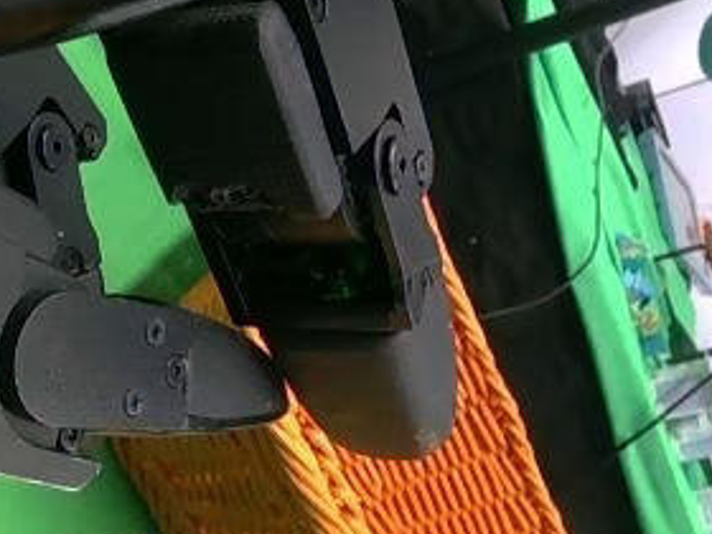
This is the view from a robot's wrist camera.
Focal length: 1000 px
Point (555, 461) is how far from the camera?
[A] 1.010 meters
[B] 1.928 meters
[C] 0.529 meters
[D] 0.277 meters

[A]

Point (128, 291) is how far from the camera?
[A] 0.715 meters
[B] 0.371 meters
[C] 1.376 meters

[B]

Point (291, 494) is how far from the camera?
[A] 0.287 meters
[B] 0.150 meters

[A]

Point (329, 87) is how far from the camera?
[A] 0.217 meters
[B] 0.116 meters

[B]

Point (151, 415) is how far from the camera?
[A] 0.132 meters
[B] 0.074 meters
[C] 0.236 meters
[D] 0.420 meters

[A]

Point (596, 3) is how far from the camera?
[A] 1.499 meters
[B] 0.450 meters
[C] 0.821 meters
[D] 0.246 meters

[C]

